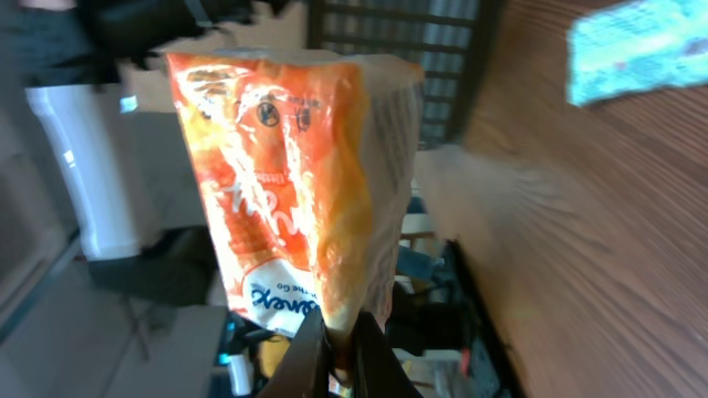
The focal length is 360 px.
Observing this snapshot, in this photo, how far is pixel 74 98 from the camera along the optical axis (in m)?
0.32

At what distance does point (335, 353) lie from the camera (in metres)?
0.08

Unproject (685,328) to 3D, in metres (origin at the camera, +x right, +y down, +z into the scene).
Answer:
(0.220, 0.087, 0.235)

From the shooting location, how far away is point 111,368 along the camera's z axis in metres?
3.21

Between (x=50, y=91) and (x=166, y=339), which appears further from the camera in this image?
(x=166, y=339)

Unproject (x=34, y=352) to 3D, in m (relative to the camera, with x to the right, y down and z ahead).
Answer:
(-2.309, 1.132, 2.602)

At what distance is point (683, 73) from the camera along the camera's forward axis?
231mm

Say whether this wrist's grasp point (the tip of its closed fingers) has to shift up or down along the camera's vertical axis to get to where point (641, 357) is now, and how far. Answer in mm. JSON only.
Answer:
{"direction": "down", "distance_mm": 84}

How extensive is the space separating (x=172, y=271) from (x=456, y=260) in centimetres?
42.0

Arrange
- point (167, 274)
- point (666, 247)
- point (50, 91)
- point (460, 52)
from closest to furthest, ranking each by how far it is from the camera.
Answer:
point (666, 247)
point (50, 91)
point (167, 274)
point (460, 52)

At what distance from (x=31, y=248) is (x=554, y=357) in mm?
3427

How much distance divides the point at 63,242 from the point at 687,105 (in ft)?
12.24

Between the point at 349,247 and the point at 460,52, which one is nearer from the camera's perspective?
the point at 349,247

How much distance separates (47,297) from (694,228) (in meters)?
3.66

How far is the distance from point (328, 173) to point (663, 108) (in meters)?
0.30

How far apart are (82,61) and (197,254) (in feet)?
0.69

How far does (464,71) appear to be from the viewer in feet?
1.74

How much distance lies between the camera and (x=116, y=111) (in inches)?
13.89

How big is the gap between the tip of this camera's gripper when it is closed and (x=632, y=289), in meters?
0.28

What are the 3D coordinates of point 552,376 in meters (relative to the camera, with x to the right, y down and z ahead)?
(0.199, 0.177, 0.351)

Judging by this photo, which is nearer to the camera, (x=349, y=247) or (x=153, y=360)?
(x=349, y=247)

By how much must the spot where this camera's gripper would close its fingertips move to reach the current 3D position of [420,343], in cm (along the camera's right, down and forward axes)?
(9.2, 15.6, 37.3)

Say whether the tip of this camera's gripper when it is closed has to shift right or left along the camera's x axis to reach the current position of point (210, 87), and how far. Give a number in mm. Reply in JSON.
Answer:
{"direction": "left", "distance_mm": 32}

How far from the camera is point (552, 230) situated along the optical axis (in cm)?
36.8

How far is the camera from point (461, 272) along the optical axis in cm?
55.9

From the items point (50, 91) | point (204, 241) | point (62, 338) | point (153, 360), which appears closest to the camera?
point (50, 91)

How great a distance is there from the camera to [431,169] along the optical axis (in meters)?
0.73
